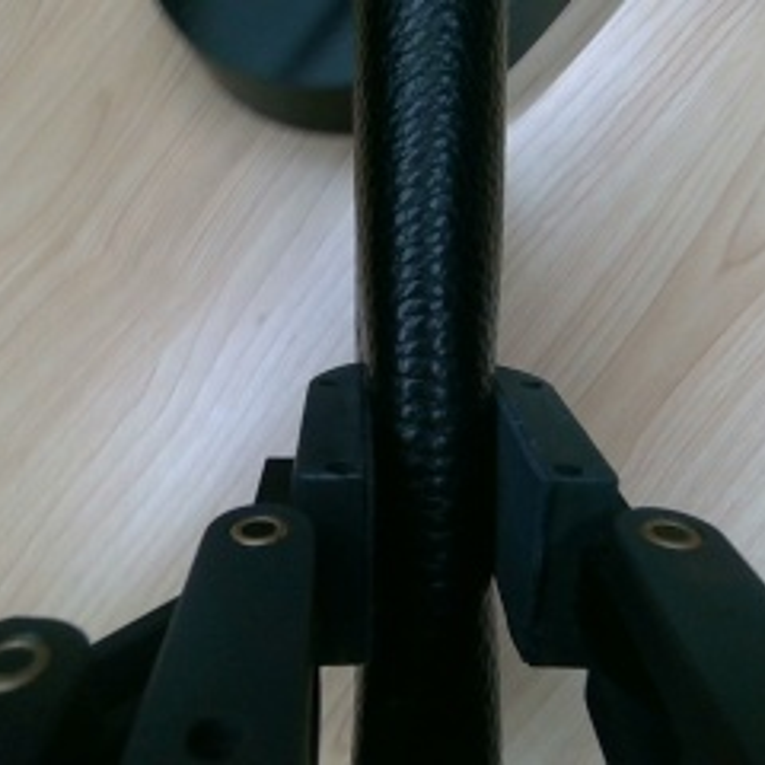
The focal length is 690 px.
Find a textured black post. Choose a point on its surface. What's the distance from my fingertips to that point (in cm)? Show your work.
Where the fingertips would meet: at (416, 429), depth ≈ 11.4 cm
Textured black post: at (428, 39), depth ≈ 9.2 cm
Ahead = object depth − fingertip depth = 9.2 − 11.4 = -2.2 cm
Right of the fingertips ≈ 0.0 cm
Down from the fingertips ≈ -5.3 cm
Total distance = √(ahead² + right² + down²) = √((-2.2)² + 0.0² + (-5.3)²) = 5.7 cm
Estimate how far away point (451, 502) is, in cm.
9.2
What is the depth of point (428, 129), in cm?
9.2
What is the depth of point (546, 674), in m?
0.199
